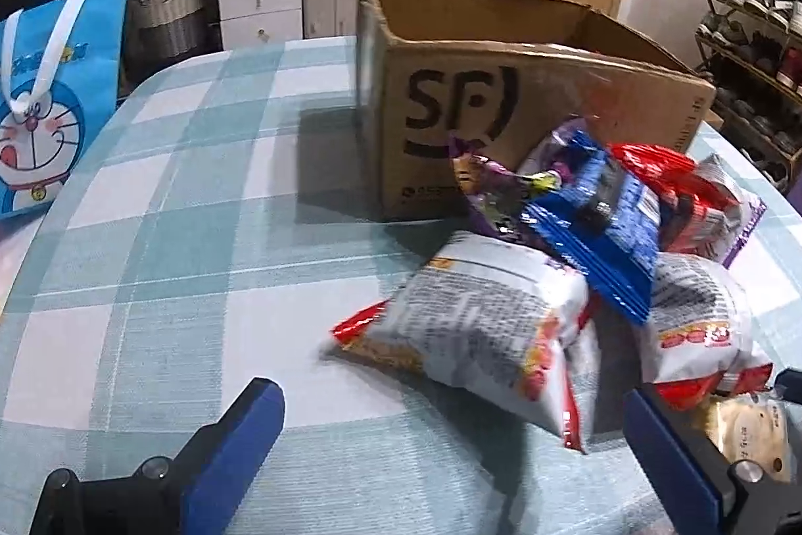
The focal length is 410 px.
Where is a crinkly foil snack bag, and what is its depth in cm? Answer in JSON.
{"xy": [478, 341], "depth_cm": 16.5}
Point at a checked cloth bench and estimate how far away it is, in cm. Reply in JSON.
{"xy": [156, 275], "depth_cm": 22.5}
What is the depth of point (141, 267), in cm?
22.8
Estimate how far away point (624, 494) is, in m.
0.172
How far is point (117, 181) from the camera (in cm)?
28.6
